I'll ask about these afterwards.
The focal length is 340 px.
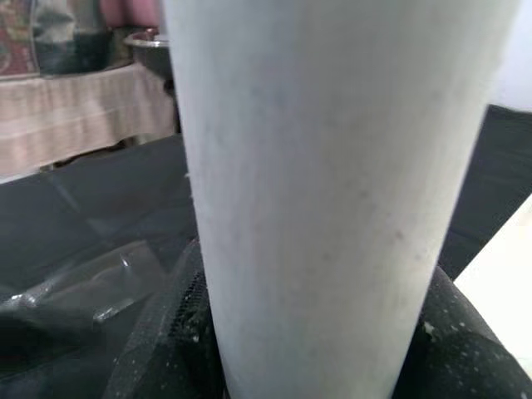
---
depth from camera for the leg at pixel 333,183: 4.5 cm
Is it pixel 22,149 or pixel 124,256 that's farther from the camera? pixel 22,149
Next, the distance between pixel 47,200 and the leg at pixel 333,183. 38.3 cm
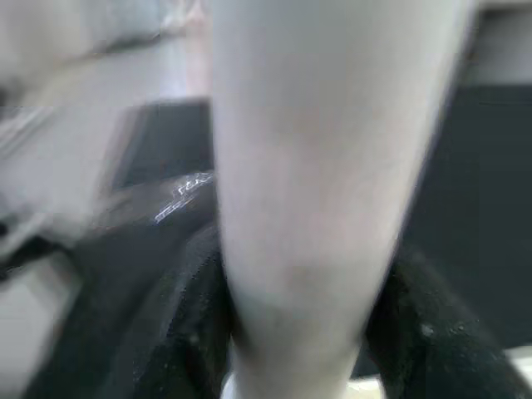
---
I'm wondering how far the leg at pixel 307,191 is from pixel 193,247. 3.3 cm
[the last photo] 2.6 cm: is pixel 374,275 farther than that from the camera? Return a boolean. true
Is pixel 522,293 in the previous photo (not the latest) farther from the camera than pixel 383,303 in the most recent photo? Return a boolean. true
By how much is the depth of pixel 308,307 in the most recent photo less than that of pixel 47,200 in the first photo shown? 28.8 cm
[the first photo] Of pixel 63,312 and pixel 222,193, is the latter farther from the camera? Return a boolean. false
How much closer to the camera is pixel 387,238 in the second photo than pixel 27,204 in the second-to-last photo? 28.6 cm
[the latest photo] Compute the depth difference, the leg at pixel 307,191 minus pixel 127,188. -29.7 cm
